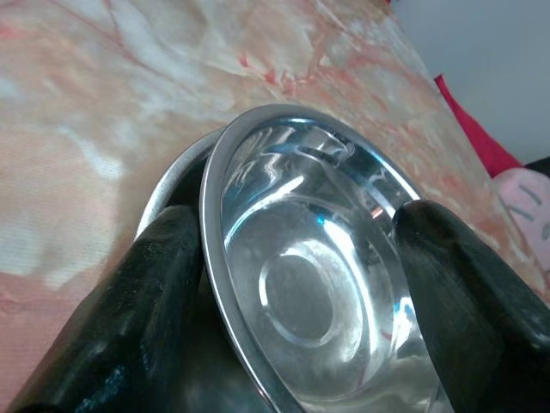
lens-to-pixel column 278, row 382 distance (millimeters) = 78
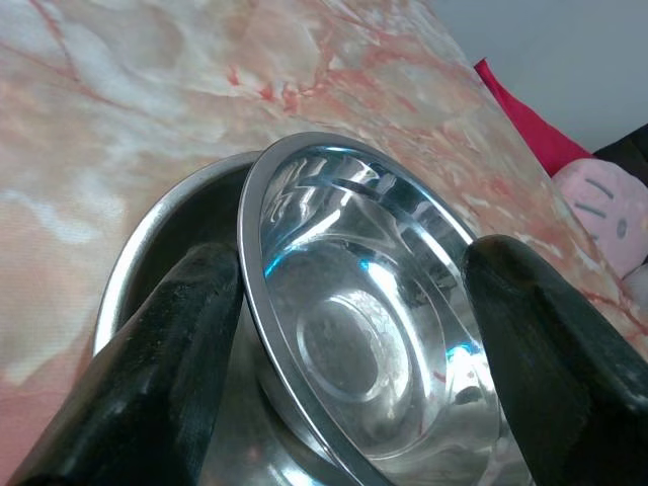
lens-to-pixel column 415, row 357 distance (millimeters) = 181
